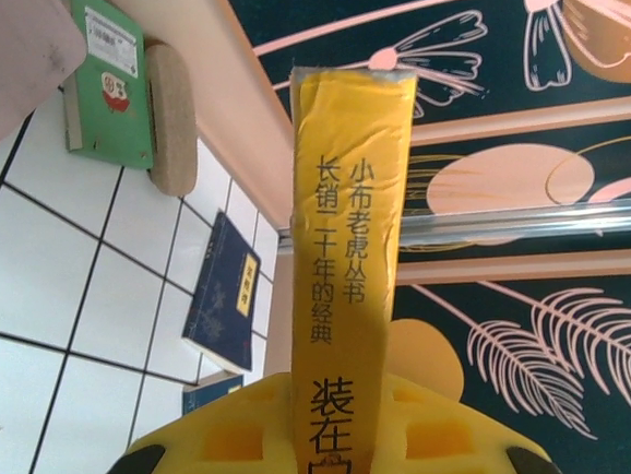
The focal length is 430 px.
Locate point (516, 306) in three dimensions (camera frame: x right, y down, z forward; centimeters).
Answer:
(33.8, 11.6, 71.8)

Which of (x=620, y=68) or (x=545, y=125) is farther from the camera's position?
(x=545, y=125)

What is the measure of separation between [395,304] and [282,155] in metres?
0.340

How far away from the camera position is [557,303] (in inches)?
27.56

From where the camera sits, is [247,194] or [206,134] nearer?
[206,134]

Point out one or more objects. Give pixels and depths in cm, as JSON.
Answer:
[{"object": "yellow book", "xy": [347, 261], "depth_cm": 5.9}]

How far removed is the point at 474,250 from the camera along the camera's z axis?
0.780m

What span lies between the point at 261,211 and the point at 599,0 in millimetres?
528

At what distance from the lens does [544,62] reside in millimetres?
466

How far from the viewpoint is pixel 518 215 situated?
756 mm

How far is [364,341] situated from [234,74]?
0.499 m

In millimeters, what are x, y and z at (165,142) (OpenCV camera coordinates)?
(-154, -97, 445)

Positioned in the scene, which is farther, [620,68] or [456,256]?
[456,256]

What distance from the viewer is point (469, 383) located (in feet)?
2.266

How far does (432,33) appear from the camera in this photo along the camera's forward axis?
444 mm

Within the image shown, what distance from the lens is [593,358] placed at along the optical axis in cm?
65.0

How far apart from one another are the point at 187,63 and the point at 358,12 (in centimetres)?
20.0

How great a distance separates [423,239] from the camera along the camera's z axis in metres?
0.807
